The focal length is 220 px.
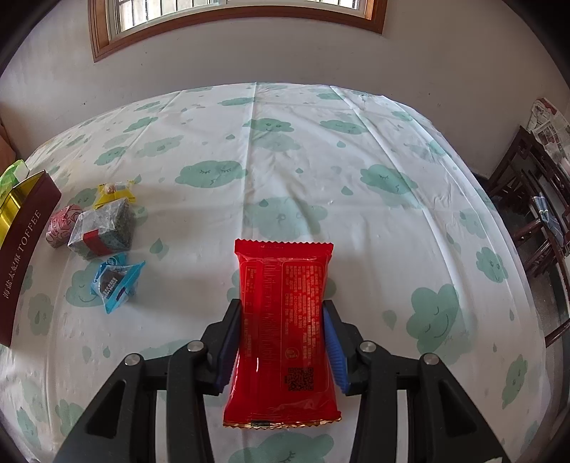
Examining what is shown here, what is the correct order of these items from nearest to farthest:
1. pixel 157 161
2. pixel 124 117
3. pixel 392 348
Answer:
pixel 392 348 < pixel 157 161 < pixel 124 117

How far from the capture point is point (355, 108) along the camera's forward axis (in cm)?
32.0

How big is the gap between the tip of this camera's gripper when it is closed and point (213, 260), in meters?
0.06

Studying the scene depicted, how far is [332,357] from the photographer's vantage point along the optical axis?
0.09 metres

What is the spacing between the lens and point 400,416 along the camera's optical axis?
0.09 m

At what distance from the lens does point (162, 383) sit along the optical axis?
0.06m

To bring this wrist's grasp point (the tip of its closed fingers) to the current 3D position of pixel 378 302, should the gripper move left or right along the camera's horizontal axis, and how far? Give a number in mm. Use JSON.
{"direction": "right", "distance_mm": 65}

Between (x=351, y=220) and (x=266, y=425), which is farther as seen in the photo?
(x=351, y=220)

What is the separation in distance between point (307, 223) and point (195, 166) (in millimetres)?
133

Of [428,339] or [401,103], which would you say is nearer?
[428,339]

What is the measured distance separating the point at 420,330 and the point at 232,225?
0.16 metres

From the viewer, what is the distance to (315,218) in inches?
6.75

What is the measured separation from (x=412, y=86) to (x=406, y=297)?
131.6cm

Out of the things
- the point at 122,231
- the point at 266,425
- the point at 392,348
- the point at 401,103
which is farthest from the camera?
the point at 401,103

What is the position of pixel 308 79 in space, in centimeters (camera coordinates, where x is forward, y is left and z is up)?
(85.4, -13.9, 83.4)

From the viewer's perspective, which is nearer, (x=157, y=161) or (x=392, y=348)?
(x=392, y=348)

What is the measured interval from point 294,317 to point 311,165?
0.16 meters

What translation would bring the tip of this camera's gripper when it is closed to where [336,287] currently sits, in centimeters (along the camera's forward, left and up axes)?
(1.1, -3.6, 0.9)

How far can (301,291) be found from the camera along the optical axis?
0.12 metres

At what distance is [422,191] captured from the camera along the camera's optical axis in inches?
8.05

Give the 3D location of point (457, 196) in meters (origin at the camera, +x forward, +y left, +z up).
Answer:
(0.209, -0.227, 0.064)

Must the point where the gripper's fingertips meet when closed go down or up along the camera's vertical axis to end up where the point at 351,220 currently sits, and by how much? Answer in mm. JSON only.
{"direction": "up", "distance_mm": 57}

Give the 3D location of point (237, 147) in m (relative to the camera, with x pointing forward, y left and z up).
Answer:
(0.226, 0.048, 0.112)

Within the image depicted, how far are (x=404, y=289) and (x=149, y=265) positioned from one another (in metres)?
0.19

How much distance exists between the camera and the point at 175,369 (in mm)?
60

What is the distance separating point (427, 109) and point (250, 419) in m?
1.52

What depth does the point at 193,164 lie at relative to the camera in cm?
20.8
